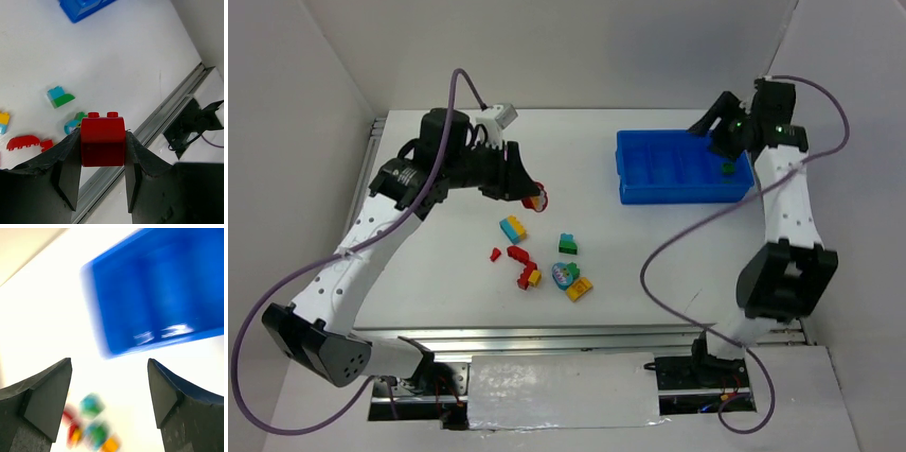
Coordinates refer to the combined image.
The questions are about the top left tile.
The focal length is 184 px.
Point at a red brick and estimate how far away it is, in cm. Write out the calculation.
Position in the image: (102, 142)
Endpoints: (102, 117), (102, 166)
Span in the image = 166 - 117 = 49 px
Actual span ~ 3.7 cm
Depth = focal length * actual span / span in the image = 184 * 3.7 / 49 = 13.9 cm
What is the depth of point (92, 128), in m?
0.133
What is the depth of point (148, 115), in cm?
56.4
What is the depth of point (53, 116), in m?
0.428
